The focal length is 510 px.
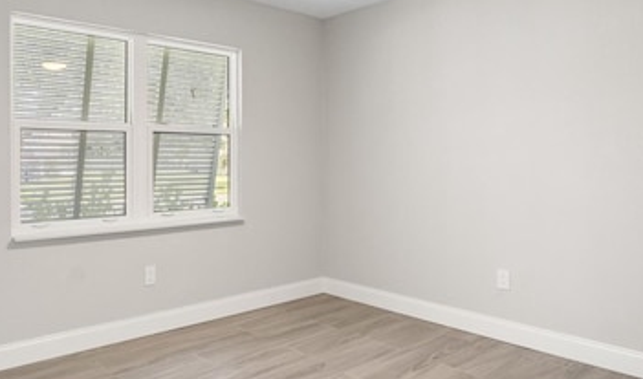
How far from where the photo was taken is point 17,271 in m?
2.95

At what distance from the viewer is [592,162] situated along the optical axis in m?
3.32

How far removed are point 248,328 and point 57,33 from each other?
246 centimetres

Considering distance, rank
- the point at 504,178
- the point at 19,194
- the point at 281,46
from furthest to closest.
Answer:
1. the point at 281,46
2. the point at 504,178
3. the point at 19,194

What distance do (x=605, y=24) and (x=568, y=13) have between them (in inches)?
9.3

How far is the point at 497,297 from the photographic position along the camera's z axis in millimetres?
3747

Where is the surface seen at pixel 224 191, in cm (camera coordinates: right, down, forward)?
(-84, 2, 425)

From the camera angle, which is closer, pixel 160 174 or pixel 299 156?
pixel 160 174

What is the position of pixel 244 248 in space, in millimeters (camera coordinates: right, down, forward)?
(-664, 498, 4234)

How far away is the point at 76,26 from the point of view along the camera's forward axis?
3.24 metres

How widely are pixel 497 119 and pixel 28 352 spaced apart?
11.4ft

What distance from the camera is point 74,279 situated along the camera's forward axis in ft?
10.4

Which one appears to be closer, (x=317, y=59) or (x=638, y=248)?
(x=638, y=248)

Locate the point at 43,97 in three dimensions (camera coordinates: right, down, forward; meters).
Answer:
(-1.81, -0.59, 3.14)

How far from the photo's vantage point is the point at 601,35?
328cm

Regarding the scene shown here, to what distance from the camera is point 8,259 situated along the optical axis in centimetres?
291

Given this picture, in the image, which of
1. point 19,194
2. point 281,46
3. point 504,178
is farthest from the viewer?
point 281,46

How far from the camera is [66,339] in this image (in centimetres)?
313

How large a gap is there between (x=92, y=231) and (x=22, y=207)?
1.48 ft

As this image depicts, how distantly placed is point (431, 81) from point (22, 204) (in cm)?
308

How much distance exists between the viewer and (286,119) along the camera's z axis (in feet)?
15.0

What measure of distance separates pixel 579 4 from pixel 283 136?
2372mm

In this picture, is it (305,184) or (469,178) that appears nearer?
(469,178)
